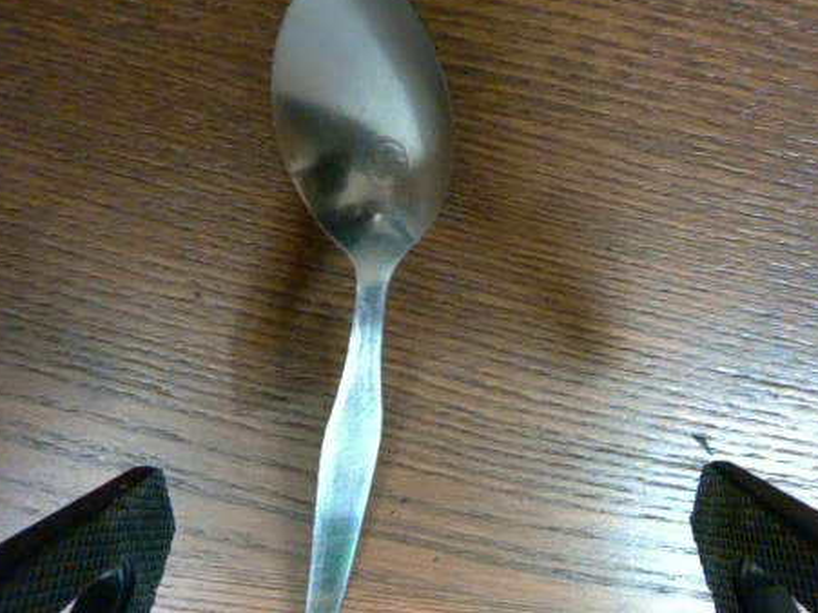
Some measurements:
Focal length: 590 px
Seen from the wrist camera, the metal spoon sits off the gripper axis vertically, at 60 millimetres up.
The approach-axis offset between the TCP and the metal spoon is 21 millimetres.
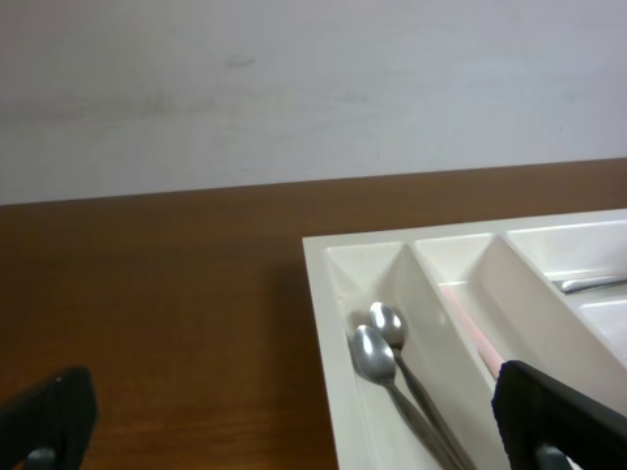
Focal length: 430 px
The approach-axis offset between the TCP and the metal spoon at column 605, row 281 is 255 millimetres.
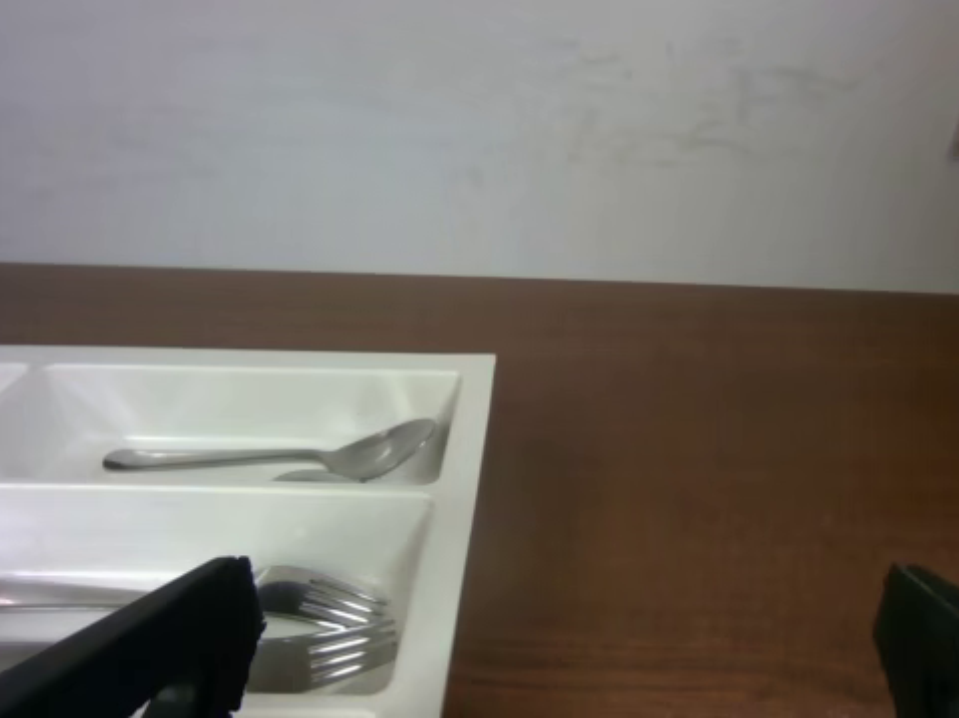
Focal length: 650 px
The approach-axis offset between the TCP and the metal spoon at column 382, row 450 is 240 millimetres.
